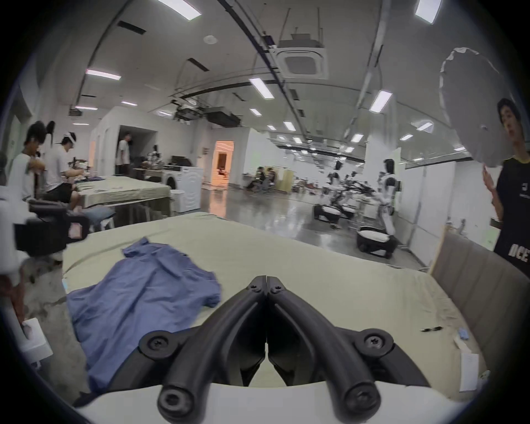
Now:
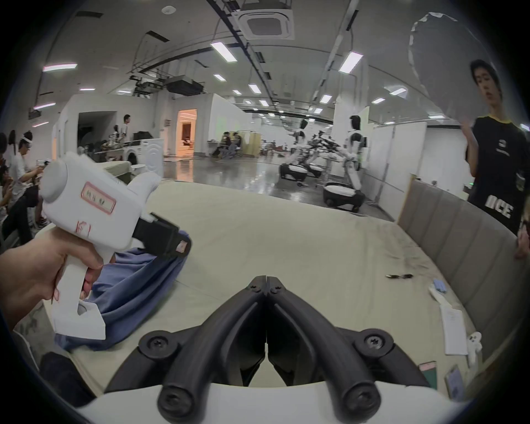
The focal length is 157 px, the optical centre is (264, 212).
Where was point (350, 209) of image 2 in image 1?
[383, 255]
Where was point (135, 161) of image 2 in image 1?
[174, 186]
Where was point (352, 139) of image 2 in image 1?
[387, 183]
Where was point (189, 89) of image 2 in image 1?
[227, 121]
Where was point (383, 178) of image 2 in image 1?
[415, 220]
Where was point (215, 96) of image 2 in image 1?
[252, 130]
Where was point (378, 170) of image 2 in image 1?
[410, 212]
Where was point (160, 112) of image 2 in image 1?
[198, 139]
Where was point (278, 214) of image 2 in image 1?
[326, 269]
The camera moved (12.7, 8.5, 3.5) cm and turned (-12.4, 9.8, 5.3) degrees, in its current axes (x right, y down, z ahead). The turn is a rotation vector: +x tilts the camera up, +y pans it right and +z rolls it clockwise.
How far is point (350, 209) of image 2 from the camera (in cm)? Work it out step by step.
In image 1: (383, 255)
Lens distortion: too large to triangulate
Estimated depth ≈ 229.8 cm
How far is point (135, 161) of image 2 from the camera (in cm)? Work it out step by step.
In image 1: (174, 186)
Lens distortion: too large to triangulate
Estimated depth ≈ 196.8 cm
